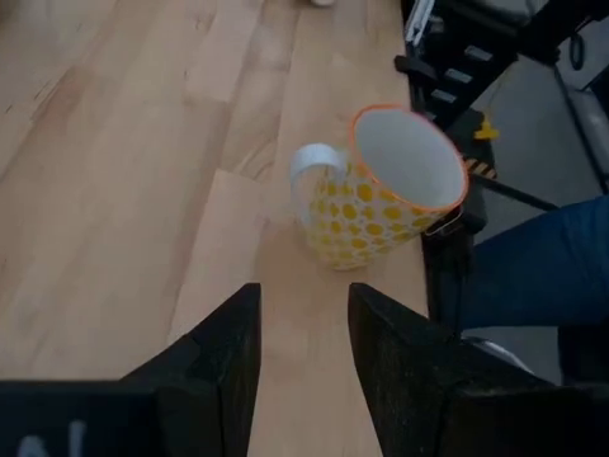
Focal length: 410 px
estimated 3D distance, point [425, 202] to point [50, 310] (inches):
9.8
3D distance between point [472, 370] and point [340, 428] (inches):
9.2
distance from camera to point [50, 310] (inches):
9.2
deeper object, point [340, 428] vs point [135, 34]:
point [135, 34]
